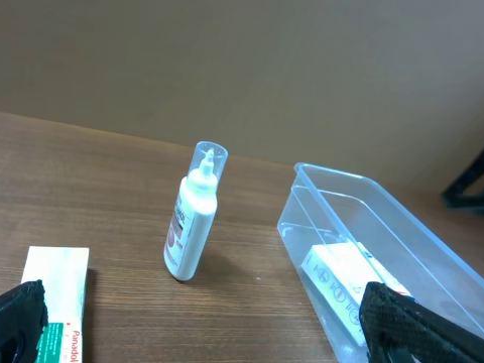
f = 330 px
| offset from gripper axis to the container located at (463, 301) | right by 25.1 centimeters, then down by 17.2 centimeters |
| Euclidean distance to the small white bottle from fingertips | 19.4 centimeters |
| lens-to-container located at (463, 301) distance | 31.6 centimeters |
